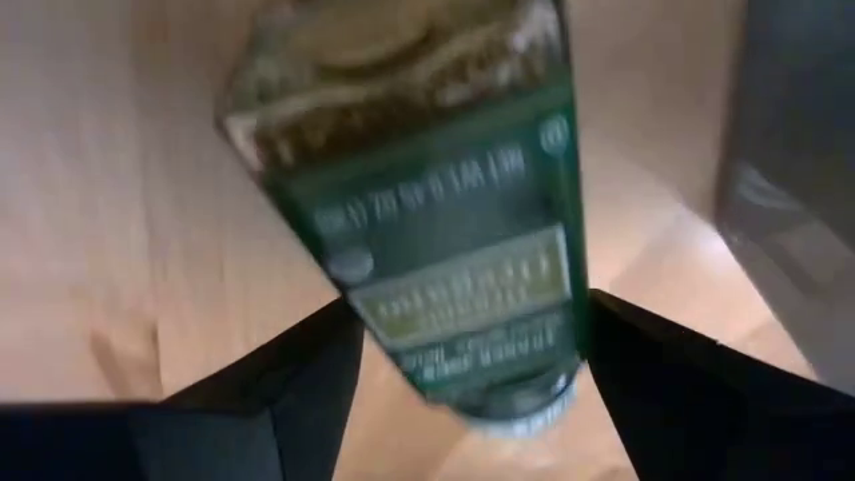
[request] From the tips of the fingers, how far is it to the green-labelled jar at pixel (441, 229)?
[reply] 51 millimeters
